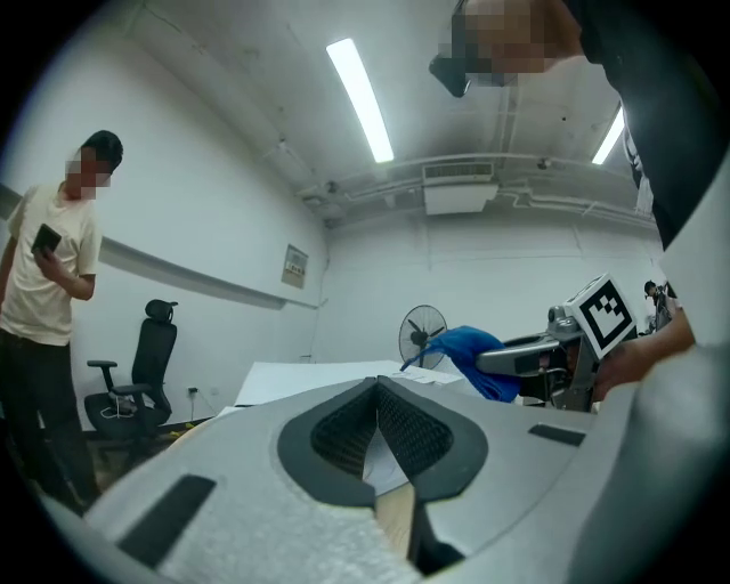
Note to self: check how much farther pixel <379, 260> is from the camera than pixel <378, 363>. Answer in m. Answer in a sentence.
The depth gap between pixel <378, 363> and the farther pixel <379, 260> is 2.17 meters.
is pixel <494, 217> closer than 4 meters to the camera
Yes.
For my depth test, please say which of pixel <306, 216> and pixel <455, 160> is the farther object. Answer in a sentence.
In terms of distance to the camera, between pixel <306, 216> and pixel <455, 160> the larger belongs to pixel <306, 216>.
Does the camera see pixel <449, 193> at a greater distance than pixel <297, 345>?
No.
